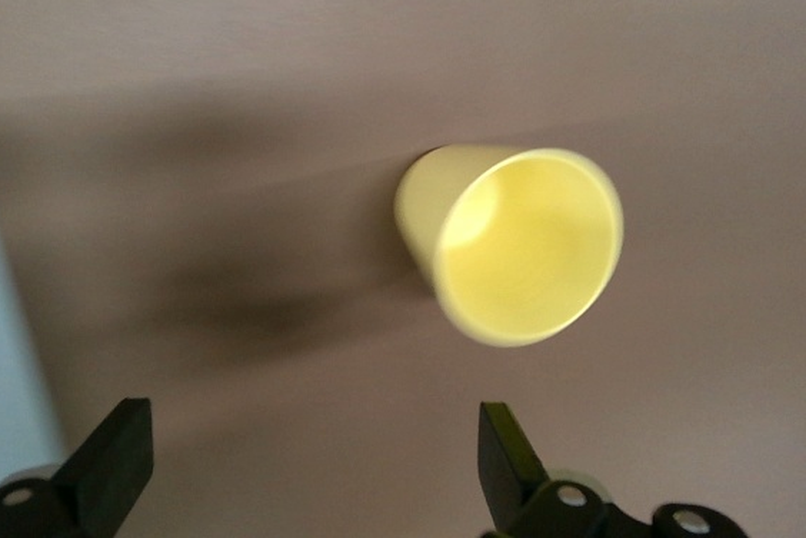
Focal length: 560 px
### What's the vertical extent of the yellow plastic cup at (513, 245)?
As it sits, the yellow plastic cup at (513, 245) is 71mm tall.

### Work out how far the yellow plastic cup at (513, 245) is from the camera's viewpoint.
In camera coordinates, the yellow plastic cup at (513, 245) has a depth of 279mm.

